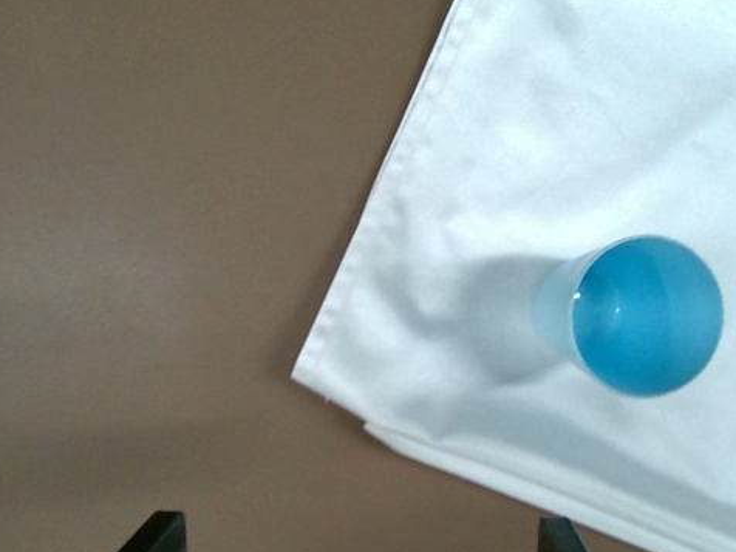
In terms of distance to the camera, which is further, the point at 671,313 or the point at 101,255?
the point at 101,255

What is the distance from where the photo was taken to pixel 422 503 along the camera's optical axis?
34.8 centimetres

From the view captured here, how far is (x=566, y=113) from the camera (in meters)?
0.351

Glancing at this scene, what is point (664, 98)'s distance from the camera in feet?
1.162

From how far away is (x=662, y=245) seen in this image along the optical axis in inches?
10.89

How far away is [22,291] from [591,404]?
0.331 metres

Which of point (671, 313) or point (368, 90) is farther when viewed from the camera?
point (368, 90)

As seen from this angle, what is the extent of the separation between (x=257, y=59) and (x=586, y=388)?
10.57 inches

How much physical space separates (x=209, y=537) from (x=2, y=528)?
11.4 cm

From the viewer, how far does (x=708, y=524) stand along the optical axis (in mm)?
345

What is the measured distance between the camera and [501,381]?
0.340m

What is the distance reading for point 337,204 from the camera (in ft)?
1.142

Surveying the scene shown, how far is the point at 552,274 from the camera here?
0.331 meters

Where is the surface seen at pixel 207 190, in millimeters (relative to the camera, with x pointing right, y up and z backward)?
(-89, 47, -345)

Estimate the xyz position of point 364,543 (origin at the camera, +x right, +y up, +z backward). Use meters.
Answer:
(-0.002, -0.159, -0.346)

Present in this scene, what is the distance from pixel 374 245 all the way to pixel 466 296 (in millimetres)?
60

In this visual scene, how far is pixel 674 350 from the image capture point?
0.291 metres

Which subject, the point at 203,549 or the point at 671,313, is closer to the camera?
the point at 671,313

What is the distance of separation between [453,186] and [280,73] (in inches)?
4.57

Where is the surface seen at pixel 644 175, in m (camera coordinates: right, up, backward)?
(0.165, 0.060, -0.354)

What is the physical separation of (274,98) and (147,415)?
193 millimetres
